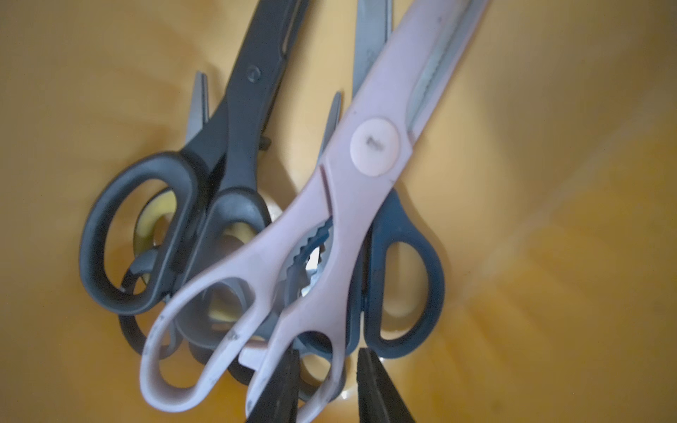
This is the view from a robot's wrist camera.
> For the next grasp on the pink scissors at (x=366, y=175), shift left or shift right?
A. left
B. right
B
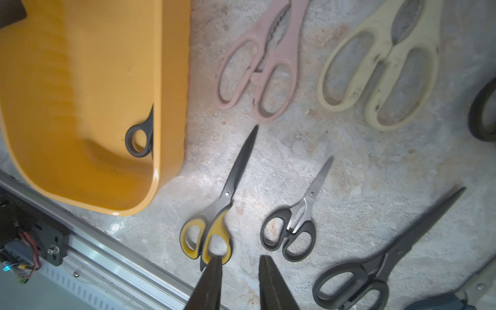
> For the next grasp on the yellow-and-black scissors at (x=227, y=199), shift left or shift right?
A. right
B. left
B
